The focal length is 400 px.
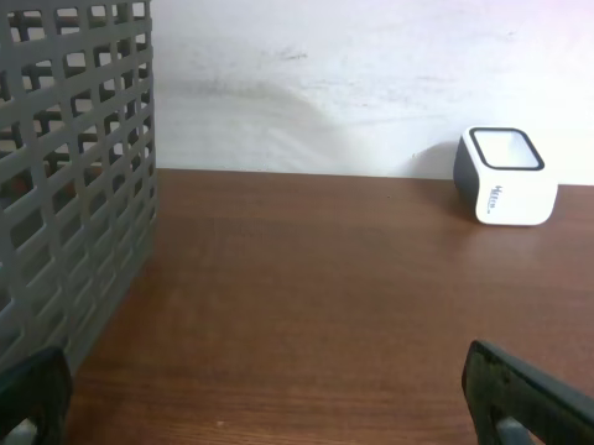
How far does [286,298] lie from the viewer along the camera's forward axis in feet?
1.22

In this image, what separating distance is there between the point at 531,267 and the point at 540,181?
114 millimetres

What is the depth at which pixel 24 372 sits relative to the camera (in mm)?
74

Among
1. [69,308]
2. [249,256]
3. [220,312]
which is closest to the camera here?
[69,308]

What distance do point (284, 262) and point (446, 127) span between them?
0.34 m

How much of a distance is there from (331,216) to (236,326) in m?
0.22

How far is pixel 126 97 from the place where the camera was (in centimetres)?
30.1

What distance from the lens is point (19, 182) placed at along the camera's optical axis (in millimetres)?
201

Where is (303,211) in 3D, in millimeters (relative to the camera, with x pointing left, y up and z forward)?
(-8, 14, 524)

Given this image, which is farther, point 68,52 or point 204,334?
point 204,334

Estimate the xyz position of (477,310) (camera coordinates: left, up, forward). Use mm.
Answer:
(-161, -79, 370)

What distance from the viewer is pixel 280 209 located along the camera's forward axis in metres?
0.53

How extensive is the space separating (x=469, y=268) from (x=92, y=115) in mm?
376

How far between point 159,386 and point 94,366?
0.183 ft

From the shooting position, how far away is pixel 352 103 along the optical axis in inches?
23.24

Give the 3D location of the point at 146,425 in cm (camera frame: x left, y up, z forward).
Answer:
(9.9, -13.4, 25.6)

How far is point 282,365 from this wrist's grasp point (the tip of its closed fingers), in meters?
0.23

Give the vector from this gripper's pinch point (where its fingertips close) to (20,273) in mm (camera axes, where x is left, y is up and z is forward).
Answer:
(136, 7, 103)

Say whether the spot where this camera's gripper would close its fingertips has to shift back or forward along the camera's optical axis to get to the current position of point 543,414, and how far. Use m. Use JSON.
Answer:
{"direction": "back", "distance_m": 0.023}

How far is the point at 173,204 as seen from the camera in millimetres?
530

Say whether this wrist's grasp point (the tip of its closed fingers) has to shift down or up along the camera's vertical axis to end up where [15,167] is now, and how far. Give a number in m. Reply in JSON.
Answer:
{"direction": "up", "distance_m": 0.060}

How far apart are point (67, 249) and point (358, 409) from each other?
0.718 feet

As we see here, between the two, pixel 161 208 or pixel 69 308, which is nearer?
pixel 69 308

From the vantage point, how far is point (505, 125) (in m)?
0.59

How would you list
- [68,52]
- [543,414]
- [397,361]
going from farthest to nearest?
[397,361]
[68,52]
[543,414]

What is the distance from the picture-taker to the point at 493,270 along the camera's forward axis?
42.6 cm
